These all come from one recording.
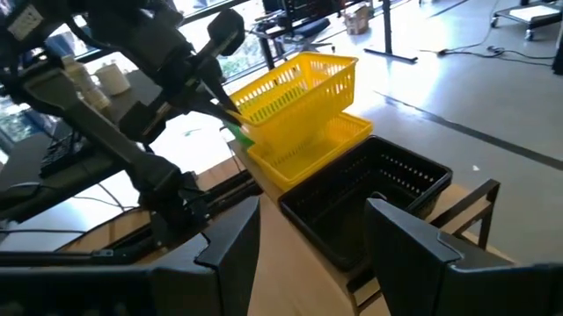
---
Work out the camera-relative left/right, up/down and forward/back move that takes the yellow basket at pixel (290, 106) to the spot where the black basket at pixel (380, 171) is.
right 12.1 centimeters, down 8.1 centimeters, forward 3.6 centimeters

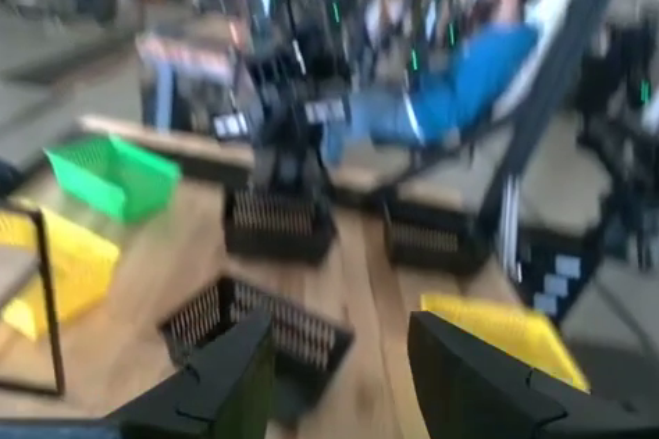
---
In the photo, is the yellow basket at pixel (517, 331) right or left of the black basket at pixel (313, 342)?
right

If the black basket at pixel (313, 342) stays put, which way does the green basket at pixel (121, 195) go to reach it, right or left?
right

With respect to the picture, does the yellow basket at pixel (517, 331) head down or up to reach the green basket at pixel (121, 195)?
up

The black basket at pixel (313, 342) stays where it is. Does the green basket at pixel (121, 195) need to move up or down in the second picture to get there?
down

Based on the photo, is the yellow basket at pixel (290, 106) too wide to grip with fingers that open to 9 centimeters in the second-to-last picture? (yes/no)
yes

